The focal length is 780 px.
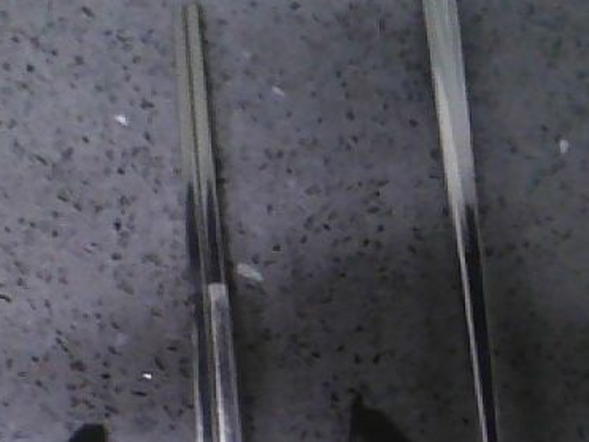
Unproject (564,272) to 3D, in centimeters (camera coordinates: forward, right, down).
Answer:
(20.7, 6.8, 1.3)

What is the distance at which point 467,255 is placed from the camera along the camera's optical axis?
0.670ft

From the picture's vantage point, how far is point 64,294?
0.198 metres

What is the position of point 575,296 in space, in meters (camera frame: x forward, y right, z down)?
(0.206, 0.070, 0.019)

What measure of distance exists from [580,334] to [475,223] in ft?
0.125

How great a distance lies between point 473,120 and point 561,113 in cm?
2.2

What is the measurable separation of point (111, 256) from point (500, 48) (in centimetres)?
11.5

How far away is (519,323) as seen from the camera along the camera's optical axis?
204mm

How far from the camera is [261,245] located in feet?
0.666

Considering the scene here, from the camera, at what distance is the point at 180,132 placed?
0.205 meters

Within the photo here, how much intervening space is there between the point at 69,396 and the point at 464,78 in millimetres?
131

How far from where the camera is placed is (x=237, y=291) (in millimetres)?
201

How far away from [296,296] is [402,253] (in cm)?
2.9

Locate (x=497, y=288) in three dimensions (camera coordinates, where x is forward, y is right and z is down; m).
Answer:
(0.205, 0.051, 0.017)

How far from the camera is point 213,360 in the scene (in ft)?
0.645

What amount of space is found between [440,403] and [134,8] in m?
0.130

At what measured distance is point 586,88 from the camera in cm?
21.3

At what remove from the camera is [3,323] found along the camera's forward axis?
19.6cm
